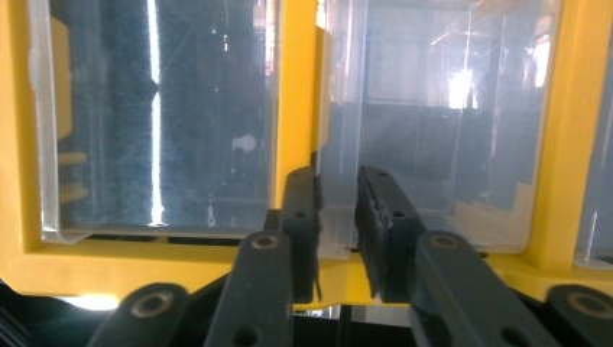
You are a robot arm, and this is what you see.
Operator: Camera distance of the spot at pixel x=13, y=164?
1) 4.9 centimeters 2) 10.2 centimeters
Robot: 2
Operator: Camera distance of the spot at pixel x=479, y=51?
1) 9.4 centimeters 2) 3.3 centimeters 3) 16.0 centimeters 4) 5.6 centimeters
Robot: 1
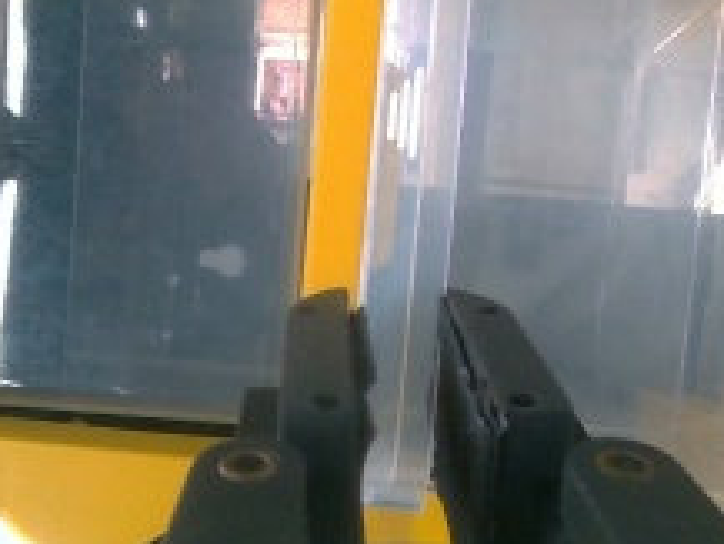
Operator: Camera distance of the spot at pixel x=8, y=352?
1) 8.8 centimeters 2) 5.1 centimeters 3) 15.2 centimeters
Robot: 3
Operator: Camera distance of the spot at pixel x=318, y=145?
1) 14.1 centimeters 2) 29.0 centimeters 3) 6.9 centimeters
Robot: 1
